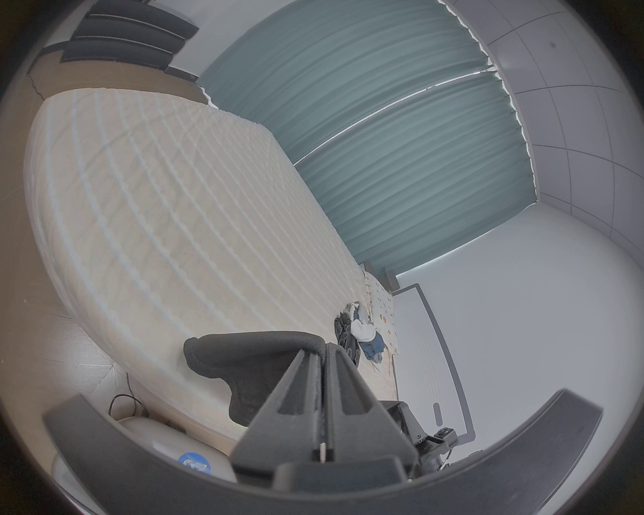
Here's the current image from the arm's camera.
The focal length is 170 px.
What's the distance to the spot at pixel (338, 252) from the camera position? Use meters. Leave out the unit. 1.27
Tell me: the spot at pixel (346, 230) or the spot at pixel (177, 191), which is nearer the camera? spot at pixel (177, 191)
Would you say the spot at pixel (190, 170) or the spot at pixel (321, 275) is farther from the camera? spot at pixel (321, 275)
